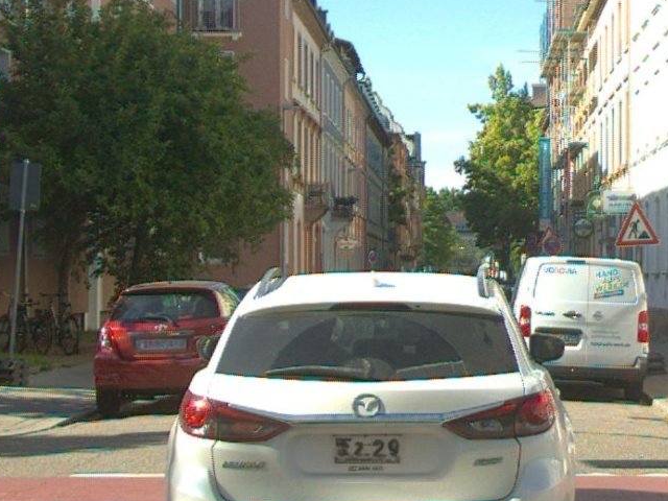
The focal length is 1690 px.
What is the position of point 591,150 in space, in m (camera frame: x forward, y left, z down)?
(66.07, -10.13, -3.77)

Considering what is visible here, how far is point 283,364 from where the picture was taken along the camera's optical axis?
744 cm

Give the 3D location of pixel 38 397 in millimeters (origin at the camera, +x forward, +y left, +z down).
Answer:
(22189, 3740, 1787)

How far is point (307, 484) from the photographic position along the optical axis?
22.0 ft

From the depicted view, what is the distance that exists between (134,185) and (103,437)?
16154mm

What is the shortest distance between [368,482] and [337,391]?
366mm

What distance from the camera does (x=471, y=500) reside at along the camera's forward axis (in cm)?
666

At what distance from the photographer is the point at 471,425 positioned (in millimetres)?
6615

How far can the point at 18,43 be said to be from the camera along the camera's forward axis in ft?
107

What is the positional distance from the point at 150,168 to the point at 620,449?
19845 mm

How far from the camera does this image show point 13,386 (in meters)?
23.6

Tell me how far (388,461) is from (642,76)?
137ft

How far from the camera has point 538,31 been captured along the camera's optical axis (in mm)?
76404

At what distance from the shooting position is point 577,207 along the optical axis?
63.1m

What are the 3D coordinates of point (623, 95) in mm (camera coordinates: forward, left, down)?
(53033, -9184, -4703)

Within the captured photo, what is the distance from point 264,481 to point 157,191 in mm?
26593

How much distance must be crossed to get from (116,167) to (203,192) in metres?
1.91

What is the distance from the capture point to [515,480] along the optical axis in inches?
265
